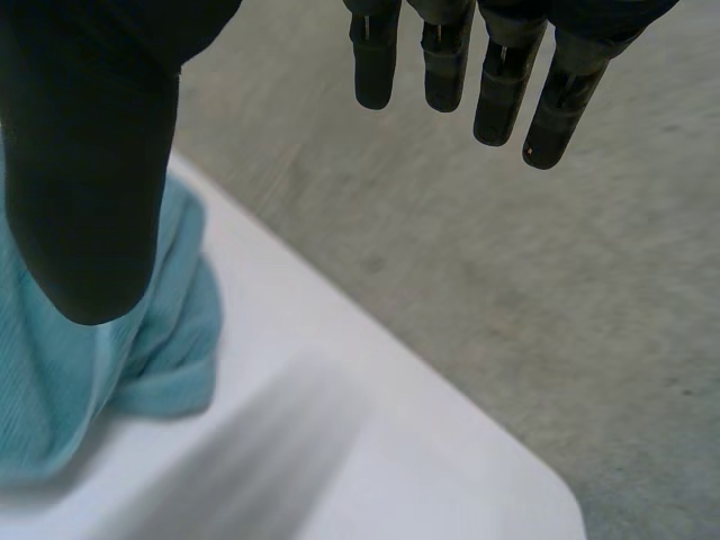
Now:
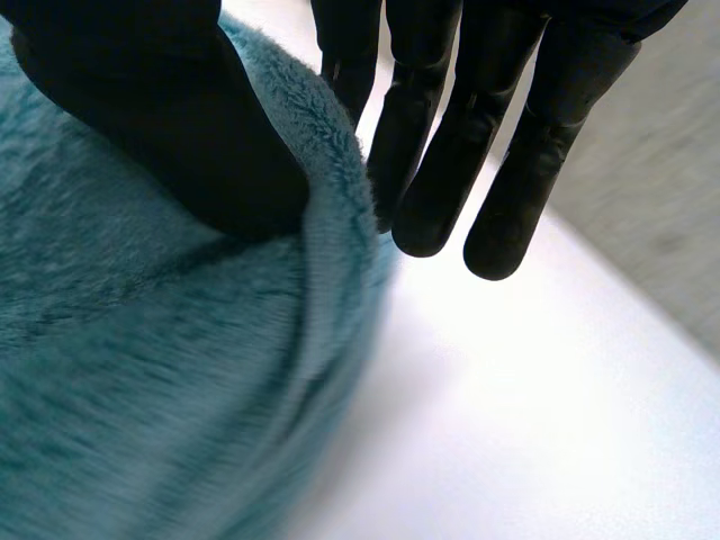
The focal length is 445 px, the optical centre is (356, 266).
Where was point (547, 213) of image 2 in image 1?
[282, 246]
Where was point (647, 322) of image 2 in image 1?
[364, 332]
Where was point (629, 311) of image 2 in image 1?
[349, 325]
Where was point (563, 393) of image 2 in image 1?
[277, 412]
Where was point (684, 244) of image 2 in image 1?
[385, 264]
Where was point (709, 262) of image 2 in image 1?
[402, 277]
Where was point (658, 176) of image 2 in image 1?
[359, 210]
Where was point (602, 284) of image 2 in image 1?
[327, 305]
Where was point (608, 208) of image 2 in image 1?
[329, 239]
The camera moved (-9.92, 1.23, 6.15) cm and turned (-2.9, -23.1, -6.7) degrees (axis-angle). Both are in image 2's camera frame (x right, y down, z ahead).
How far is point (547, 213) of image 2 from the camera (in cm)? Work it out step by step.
Same point in image 1: (282, 246)
Lens distortion: small
With the camera's turn undone = (282, 246) rotated by (2.9, 23.1, 6.7) degrees = (468, 225)
Disparity in x = 468 − 547 = -79 px
Pixels from centre = 468 − 356 = 112 px
Depth = (focal length × move right − pixels from centre × move ahead) / disparity = (445 × (-9.92) − 112 × 6.15) / (-79) = (-4414.4 − 688.8) / (-79) = -5103.2 / (-79) = 64.6 cm
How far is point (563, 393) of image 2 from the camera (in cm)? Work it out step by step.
Same point in image 1: (277, 412)
Lens distortion: small
With the camera's turn undone = (277, 412) rotated by (2.9, 23.1, 6.7) degrees = (443, 388)
Disparity in x = 443 − 563 = -120 px
Pixels from centre = 443 − 356 = 87 px
Depth = (focal length × move right − pixels from centre × move ahead) / disparity = (445 × (-9.92) − 87 × 6.15) / (-120) = (-4414.4 − 535.05) / (-120) = -4949.45 / (-120) = 41.2 cm
